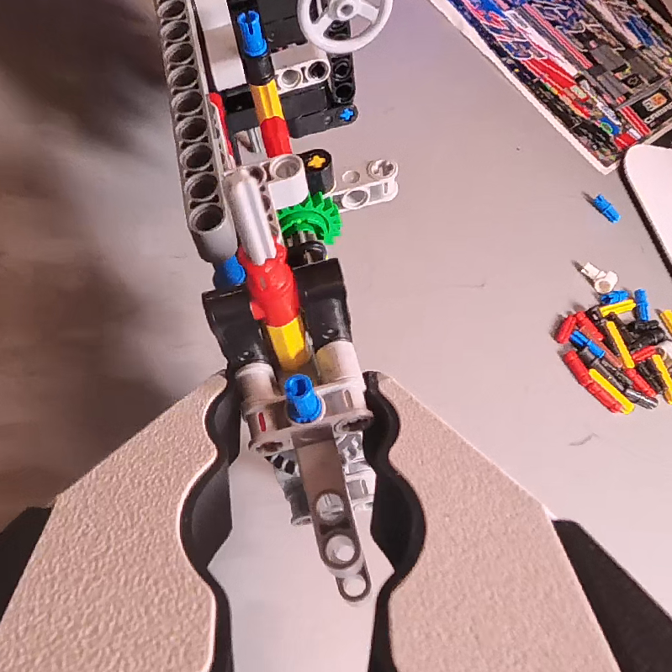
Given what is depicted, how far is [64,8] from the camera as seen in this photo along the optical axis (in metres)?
0.289

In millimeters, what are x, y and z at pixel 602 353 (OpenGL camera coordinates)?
(110, -12, -288)

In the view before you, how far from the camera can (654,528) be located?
253 millimetres

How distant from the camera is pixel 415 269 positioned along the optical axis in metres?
0.283

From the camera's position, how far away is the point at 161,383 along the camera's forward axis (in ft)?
0.684

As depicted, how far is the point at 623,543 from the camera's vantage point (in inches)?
9.58

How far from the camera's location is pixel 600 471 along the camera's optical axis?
0.259 m

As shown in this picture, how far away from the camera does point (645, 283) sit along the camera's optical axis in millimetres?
340

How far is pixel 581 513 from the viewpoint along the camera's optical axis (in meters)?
0.244

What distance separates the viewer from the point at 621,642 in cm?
7.2

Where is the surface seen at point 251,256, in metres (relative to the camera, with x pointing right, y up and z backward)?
(-0.015, 0.012, -0.125)
